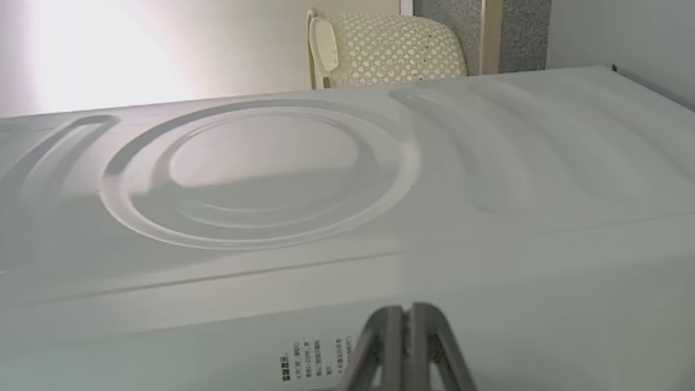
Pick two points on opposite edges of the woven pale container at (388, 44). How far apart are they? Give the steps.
Physical size ≈ 25.0 cm
Edges: (310, 49), (458, 40)
Size in pixels = √((458 − 310)² + (49 − 40)²) = 148 px
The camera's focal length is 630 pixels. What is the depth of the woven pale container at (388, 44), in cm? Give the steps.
Depth = focal length × physical size ÷ size in pixels = 630 × 25.0 ÷ 148 = 106.4 cm
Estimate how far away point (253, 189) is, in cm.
49.9
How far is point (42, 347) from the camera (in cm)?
35.6
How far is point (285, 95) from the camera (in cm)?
68.5
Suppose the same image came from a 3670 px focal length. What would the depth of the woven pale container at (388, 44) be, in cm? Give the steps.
Depth = focal length × physical size ÷ size in pixels = 3670 × 25.0 ÷ 148 = 619.9 cm
